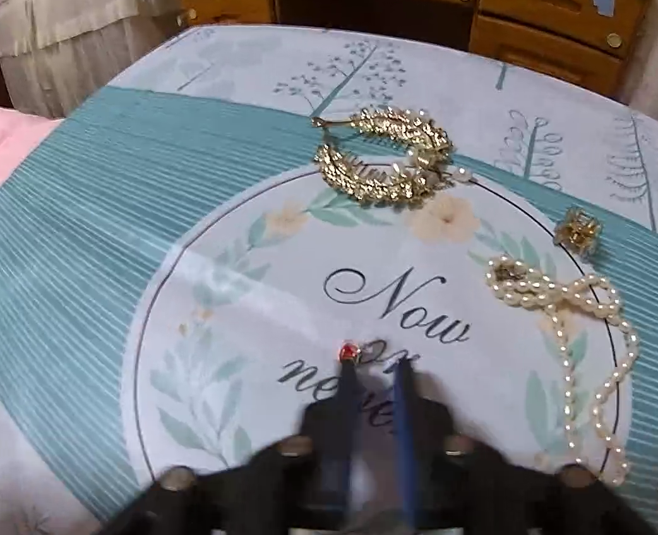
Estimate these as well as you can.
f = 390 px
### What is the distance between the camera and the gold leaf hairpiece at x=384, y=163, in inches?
7.6 in.

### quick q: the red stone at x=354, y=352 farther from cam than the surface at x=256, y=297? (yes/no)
No.

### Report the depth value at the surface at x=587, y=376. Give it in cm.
12.0 cm.

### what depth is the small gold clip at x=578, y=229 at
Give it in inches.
5.7 in.

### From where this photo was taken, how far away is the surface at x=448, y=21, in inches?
29.6 in.

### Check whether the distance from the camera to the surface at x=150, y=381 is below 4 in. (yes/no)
No.

